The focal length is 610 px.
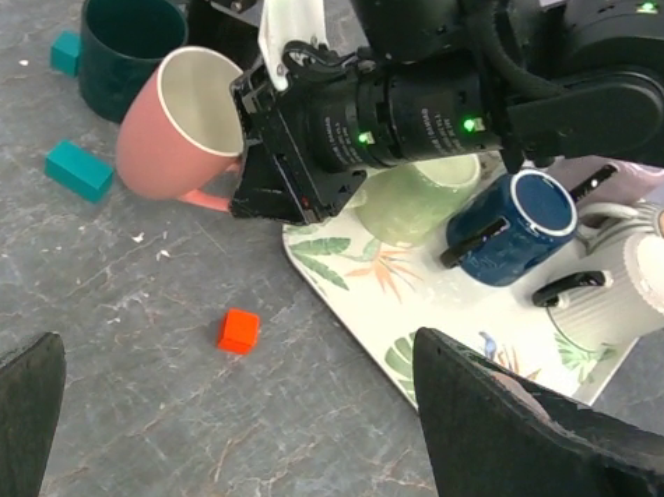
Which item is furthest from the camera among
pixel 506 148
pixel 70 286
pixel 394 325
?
pixel 394 325

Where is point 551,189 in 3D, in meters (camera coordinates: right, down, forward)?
(0.196, -0.053, 0.583)

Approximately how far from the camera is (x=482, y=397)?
10.9cm

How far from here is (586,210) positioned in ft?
2.234

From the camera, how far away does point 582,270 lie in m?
0.614

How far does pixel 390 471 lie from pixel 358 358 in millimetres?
94

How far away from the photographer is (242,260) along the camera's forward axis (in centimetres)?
51.8

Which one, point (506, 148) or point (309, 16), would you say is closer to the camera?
point (506, 148)

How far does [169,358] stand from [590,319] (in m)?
0.393

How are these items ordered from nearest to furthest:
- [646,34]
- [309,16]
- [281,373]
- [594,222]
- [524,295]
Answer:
[646,34] → [309,16] → [281,373] → [524,295] → [594,222]

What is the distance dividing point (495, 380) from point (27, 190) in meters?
0.451

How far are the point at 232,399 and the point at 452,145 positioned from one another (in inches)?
10.14

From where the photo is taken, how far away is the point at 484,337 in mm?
581

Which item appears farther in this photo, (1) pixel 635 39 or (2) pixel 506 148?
(2) pixel 506 148

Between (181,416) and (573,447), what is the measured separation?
0.388m

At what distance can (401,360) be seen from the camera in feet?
1.747

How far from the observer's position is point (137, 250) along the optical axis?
1.570 feet

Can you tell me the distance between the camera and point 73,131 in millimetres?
506

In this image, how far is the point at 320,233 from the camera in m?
0.562

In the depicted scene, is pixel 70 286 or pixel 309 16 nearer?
pixel 309 16

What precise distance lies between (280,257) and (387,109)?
24.3 centimetres

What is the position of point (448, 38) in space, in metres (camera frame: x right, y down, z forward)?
(0.050, -0.092, 0.278)

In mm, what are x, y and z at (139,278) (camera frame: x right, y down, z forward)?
(-155, 24, 468)
